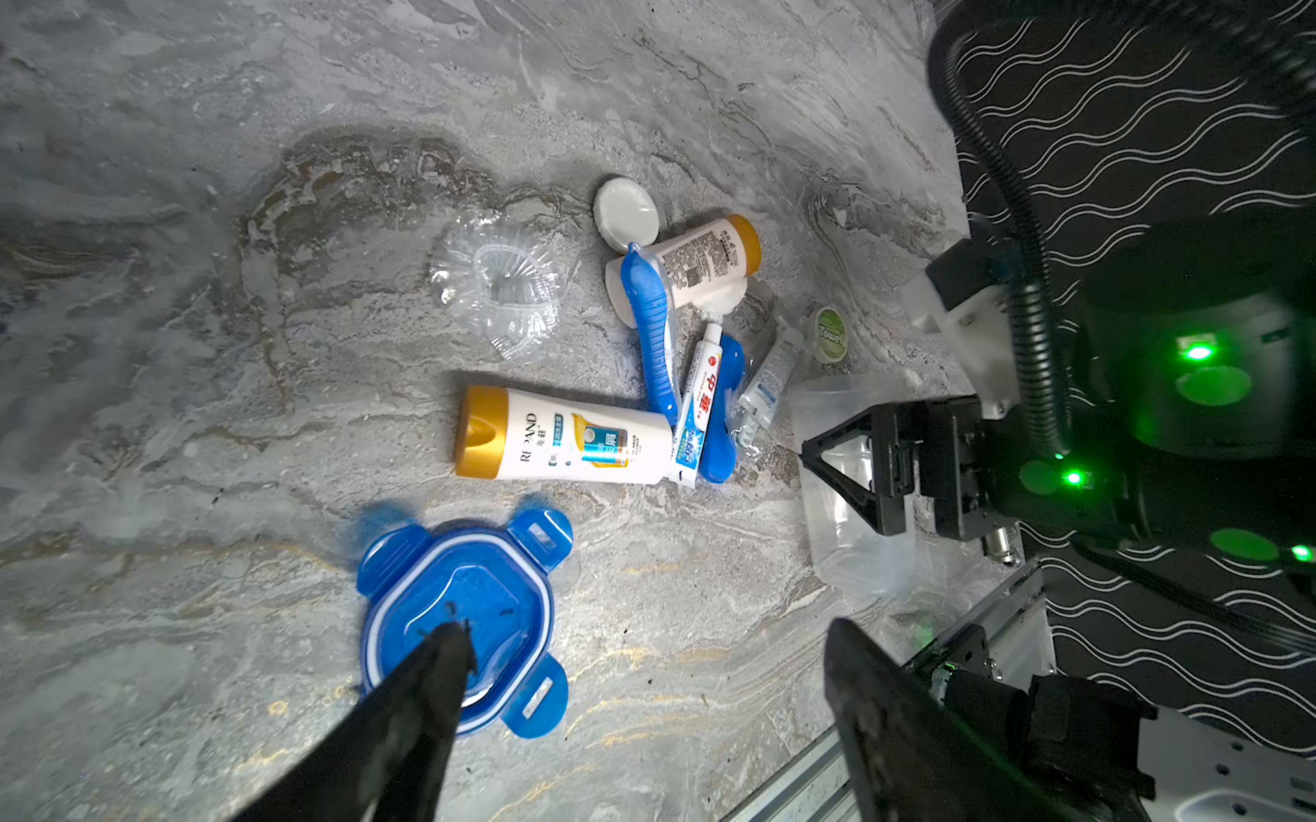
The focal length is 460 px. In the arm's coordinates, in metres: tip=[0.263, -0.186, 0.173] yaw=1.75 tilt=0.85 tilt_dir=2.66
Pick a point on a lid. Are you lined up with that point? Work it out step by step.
Lid: pixel (468, 575)
Spot straight below the gripper: (464, 549)
Offset right in the image ≈ 0.004 m
Offset up in the image ≈ -0.013 m
Image right, in the arm's axes = (cos(yaw), sin(yaw)) = (cos(1.75), sin(1.75)) = (-0.178, 0.984)
Image up, in the arm's axes = (-sin(yaw), cos(yaw)) = (-0.984, -0.178)
Move = offset right * image right + offset up * image up = 0.004 * (-0.178, 0.984) + (-0.013) * (-0.984, -0.178) = (0.012, 0.006) m
Target = tip + move = (0.263, -0.186) + (0.012, 0.006) = (0.275, -0.180) m
Length of the move = sqrt(0.012^2 + 0.006^2) = 0.013 m
Lined up (within 0.02 m)? 0.013 < 0.02, so yes
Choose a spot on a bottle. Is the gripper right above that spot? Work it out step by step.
Bottle: pixel (528, 435)
Spot straight below the gripper: (464, 549)
Offset right in the image ≈ 0.023 m
Offset up in the image ≈ 0.051 m
Image right, in the arm's axes = (cos(yaw), sin(yaw)) = (cos(1.75), sin(1.75)) = (-0.178, 0.984)
Image up, in the arm's axes = (-sin(yaw), cos(yaw)) = (-0.984, -0.178)
Move = offset right * image right + offset up * image up = 0.023 * (-0.178, 0.984) + 0.051 * (-0.984, -0.178) = (-0.054, 0.014) m
Target = tip + move = (0.263, -0.186) + (-0.054, 0.014) = (0.209, -0.172) m
Length of the move = sqrt((-0.054)^2 + 0.014^2) = 0.056 m
Lined up (within 0.02 m)? 0.056 >= 0.02, so no
